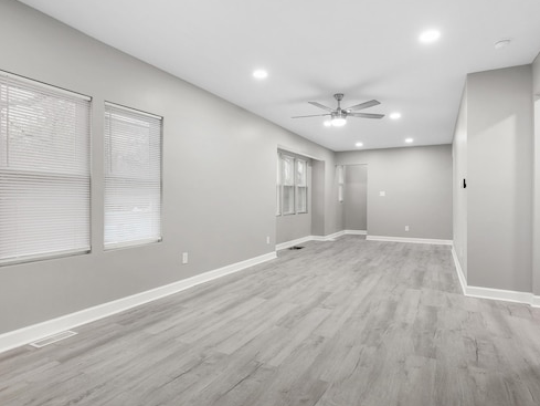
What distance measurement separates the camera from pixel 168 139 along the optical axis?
157 inches

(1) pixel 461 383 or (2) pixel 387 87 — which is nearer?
(1) pixel 461 383

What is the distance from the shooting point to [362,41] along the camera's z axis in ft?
10.2

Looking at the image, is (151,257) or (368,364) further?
(151,257)

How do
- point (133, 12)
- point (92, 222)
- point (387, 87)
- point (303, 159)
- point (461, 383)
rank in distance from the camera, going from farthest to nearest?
point (303, 159) → point (387, 87) → point (92, 222) → point (133, 12) → point (461, 383)

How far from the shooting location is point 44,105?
274 centimetres

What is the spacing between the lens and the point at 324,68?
377 centimetres

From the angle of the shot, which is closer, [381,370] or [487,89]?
[381,370]

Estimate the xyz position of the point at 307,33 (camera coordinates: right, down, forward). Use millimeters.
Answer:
(342, -1552, 2971)

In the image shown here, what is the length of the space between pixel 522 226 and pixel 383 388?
2.85 meters

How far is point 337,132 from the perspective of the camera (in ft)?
23.7

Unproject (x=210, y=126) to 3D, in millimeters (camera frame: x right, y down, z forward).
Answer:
(-862, -1101, 4674)

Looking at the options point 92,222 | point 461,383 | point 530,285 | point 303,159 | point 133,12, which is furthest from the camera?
point 303,159

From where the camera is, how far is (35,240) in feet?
8.92

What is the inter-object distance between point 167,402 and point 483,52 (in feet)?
13.4

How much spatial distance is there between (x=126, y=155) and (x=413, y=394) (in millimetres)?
3289

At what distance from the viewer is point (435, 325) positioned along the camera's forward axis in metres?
3.12

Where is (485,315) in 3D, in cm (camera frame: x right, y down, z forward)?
(216, 113, 337)

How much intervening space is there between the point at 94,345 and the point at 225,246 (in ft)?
8.47

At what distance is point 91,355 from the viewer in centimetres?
245

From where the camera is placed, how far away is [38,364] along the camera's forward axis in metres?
2.30

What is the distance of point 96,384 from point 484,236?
4.12 meters

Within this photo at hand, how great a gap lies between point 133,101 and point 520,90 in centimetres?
432
